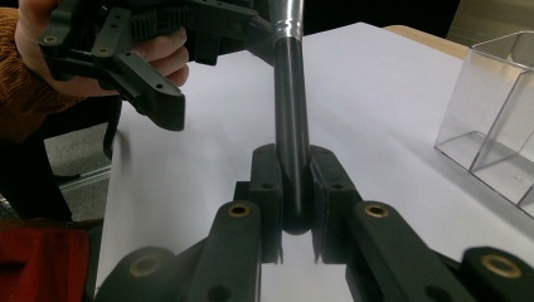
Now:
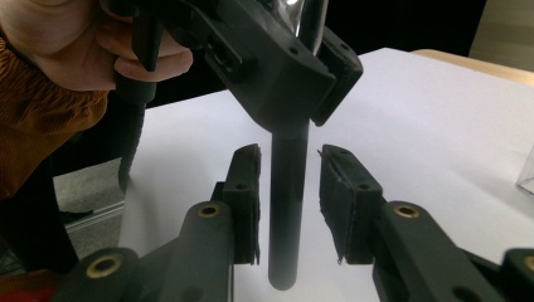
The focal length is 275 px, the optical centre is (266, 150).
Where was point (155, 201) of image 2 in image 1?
[139, 156]
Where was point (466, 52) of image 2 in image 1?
[447, 28]
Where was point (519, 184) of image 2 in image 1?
[436, 146]
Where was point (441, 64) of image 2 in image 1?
[406, 41]
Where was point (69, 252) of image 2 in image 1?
[62, 205]
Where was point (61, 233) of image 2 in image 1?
[53, 187]
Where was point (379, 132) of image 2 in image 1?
[338, 102]
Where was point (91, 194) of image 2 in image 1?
[77, 158]
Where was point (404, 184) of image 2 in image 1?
[349, 145]
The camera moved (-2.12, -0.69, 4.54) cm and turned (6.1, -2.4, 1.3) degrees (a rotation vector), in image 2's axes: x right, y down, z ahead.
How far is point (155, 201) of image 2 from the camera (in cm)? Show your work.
Match in image 1: (139, 156)
Lens distortion: small
Corrected for the turn = (139, 156) rotated by (-6.1, 2.4, -1.3) degrees = (152, 188)
Disparity in y = 188 − 201 = -13 px
Pixels from centre = 188 − 150 = 38 px
Depth = (focal length × move down − pixels from centre × move ahead) ÷ disparity = (275 × (-0.69) − 38 × 4.54) ÷ (-13) = (-189.75 − 172.52) ÷ (-13) = -362.27 ÷ (-13) = 27.9 cm
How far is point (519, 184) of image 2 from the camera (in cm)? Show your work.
Match in image 1: (436, 146)
Lens distortion: small
Corrected for the turn = (436, 146) rotated by (-6.1, 2.4, -1.3) degrees = (453, 172)
Disparity in x = 453 − 519 = -66 px
Pixels from centre = 453 − 266 = 187 px
Depth = (focal length × move right − pixels from centre × move ahead) ÷ disparity = (275 × (-2.12) − 187 × 4.54) ÷ (-66) = (-583 − 848.98) ÷ (-66) = -1431.98 ÷ (-66) = 21.7 cm
